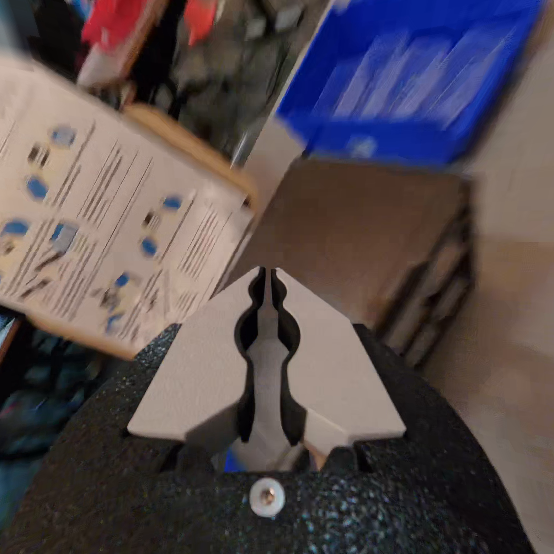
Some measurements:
What's the depth to the surface at (x=20, y=172)? Roughly is fine.
Answer: approx. 0.37 m
In this image, which is closer: the small grey-brown cabinet seen at (x=353, y=240) or the blue bin seen at (x=408, y=70)?
Answer: the small grey-brown cabinet
What is the true 3D distance from the surface at (x=315, y=127) to the blue bin seen at (x=408, y=70)? Roughly is fine.
Answer: approx. 0.17 m
Which is the more faraway one, the surface at (x=548, y=511) or the surface at (x=515, y=121)?
Answer: the surface at (x=515, y=121)
Let me know the depth of the surface at (x=315, y=127). Roughly is fine.
Answer: approx. 0.50 m
Judge whether the surface at (x=64, y=59) lies more than 1 m away from the camera. True or false?
Answer: true
